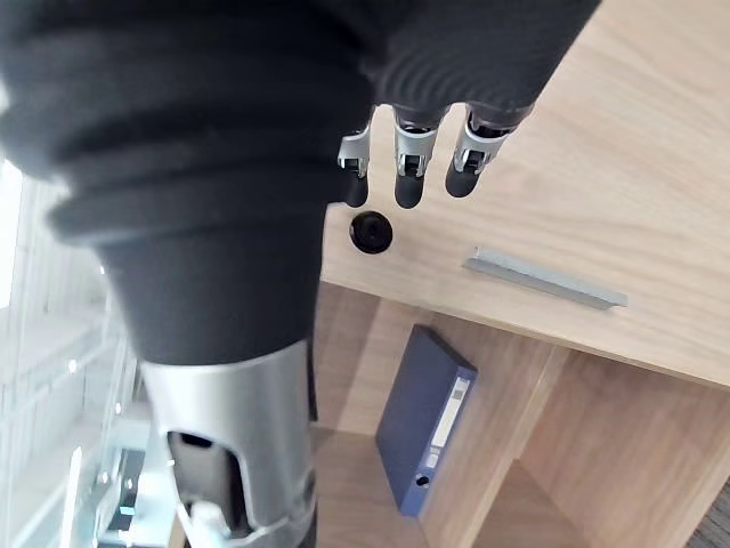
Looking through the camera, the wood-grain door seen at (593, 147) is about 35.6 centimeters away.
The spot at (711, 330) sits 44.2 centimeters from the camera.
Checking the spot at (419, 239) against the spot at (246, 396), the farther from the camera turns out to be the spot at (419, 239).
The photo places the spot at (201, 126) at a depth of 4.5 centimeters.
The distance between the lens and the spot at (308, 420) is 6.9 centimeters.
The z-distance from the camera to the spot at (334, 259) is 33.4 centimeters.
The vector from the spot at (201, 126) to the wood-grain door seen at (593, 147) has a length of 42.9 centimeters.
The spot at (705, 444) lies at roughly 55.3 centimeters from the camera.
